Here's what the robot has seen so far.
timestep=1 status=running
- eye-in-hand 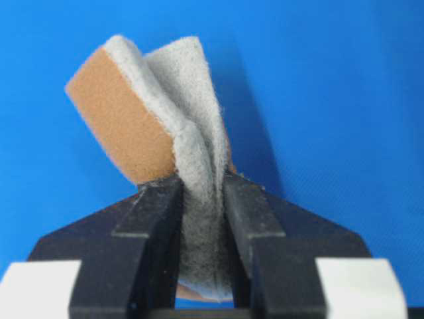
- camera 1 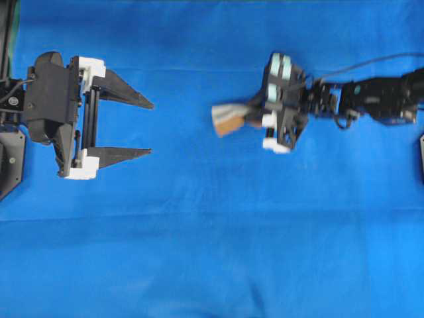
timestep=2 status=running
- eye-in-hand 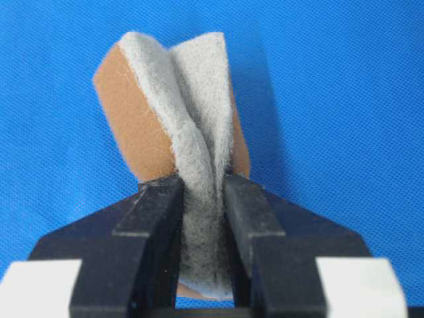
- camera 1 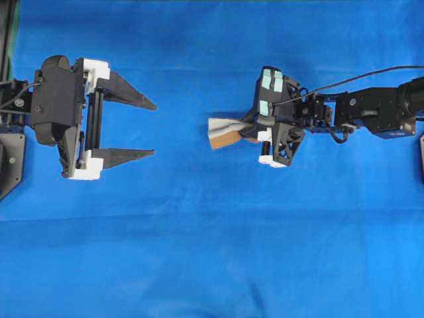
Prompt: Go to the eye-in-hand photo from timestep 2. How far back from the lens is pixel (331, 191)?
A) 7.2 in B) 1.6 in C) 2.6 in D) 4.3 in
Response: A) 7.2 in

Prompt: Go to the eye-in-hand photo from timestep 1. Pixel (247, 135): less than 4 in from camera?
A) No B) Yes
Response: A) No

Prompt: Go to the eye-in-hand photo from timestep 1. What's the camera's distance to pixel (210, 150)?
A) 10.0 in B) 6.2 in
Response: B) 6.2 in

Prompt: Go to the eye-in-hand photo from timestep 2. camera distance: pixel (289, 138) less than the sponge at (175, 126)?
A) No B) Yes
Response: A) No

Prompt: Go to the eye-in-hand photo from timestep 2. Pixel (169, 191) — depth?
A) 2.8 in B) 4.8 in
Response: B) 4.8 in

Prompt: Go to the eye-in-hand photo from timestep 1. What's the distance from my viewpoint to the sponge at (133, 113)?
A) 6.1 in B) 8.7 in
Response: A) 6.1 in

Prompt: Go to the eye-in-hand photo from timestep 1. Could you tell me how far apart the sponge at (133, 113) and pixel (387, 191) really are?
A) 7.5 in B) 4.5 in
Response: B) 4.5 in

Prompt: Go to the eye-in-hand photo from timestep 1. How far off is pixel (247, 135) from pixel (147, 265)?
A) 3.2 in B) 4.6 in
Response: B) 4.6 in

